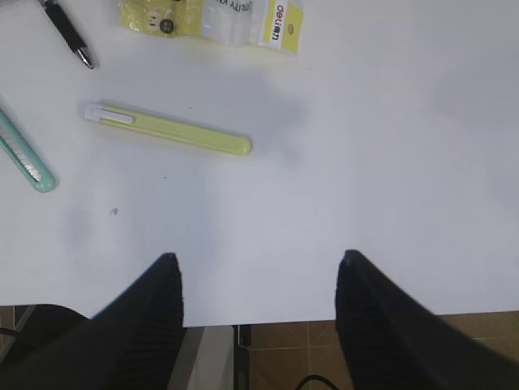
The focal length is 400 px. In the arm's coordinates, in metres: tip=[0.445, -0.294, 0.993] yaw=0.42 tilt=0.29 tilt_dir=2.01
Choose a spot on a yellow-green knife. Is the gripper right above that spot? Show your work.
Yellow-green knife: pixel (110, 115)
Spot straight below the gripper: (253, 175)
Offset right in the picture ≈ -0.109 m
Offset up in the picture ≈ 0.048 m
Picture right, in the arm's axes = (cos(yaw), sin(yaw)) = (cos(0.42), sin(0.42)) = (0.913, 0.408)
Picture up, in the arm's axes = (-sin(yaw), cos(yaw)) = (-0.408, 0.913)
Move = offset right × picture right + offset up × picture up = -0.109 × (0.913, 0.408) + 0.048 × (-0.408, 0.913) = (-0.119, -0.001) m
Target = tip + move = (0.445, -0.294) + (-0.119, -0.001) = (0.326, -0.295) m
Length of the move = √((-0.119)² + (-0.001)²) = 0.119 m
Lined up (within 0.02 m)? 0.119 ≥ 0.02, so no
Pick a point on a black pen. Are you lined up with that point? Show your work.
Black pen: pixel (73, 38)
Spot straight below the gripper: (253, 175)
Offset right in the picture ≈ -0.137 m
Offset up in the picture ≈ 0.106 m
Picture right, in the arm's axes = (cos(yaw), sin(yaw)) = (cos(0.42), sin(0.42)) = (0.913, 0.408)
Picture up, in the arm's axes = (-sin(yaw), cos(yaw)) = (-0.408, 0.913)
Move = offset right × picture right + offset up × picture up = -0.137 × (0.913, 0.408) + 0.106 × (-0.408, 0.913) = (-0.168, 0.041) m
Target = tip + move = (0.445, -0.294) + (-0.168, 0.041) = (0.277, -0.253) m
Length of the move = √((-0.168)² + 0.041²) = 0.173 m
Lined up (within 0.02 m)? 0.173 ≥ 0.02, so no
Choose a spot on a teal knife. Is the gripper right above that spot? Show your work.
Teal knife: pixel (15, 145)
Spot straight below the gripper: (253, 175)
Offset right in the picture ≈ -0.184 m
Offset up in the picture ≈ 0.025 m
Picture right, in the arm's axes = (cos(yaw), sin(yaw)) = (cos(0.42), sin(0.42)) = (0.913, 0.408)
Picture up, in the arm's axes = (-sin(yaw), cos(yaw)) = (-0.408, 0.913)
Move = offset right × picture right + offset up × picture up = -0.184 × (0.913, 0.408) + 0.025 × (-0.408, 0.913) = (-0.178, -0.052) m
Target = tip + move = (0.445, -0.294) + (-0.178, -0.052) = (0.267, -0.346) m
Length of the move = √((-0.178)² + (-0.052)²) = 0.185 m
Lined up (within 0.02 m)? 0.185 ≥ 0.02, so no
